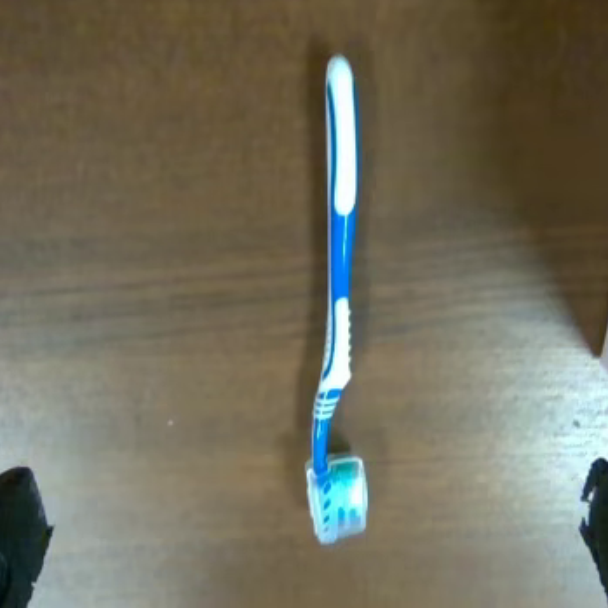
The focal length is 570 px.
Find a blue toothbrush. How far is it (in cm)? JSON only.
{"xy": [333, 471], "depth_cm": 23.3}
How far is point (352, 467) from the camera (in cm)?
23.4
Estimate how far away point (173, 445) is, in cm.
23.8
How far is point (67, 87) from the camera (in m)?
0.184
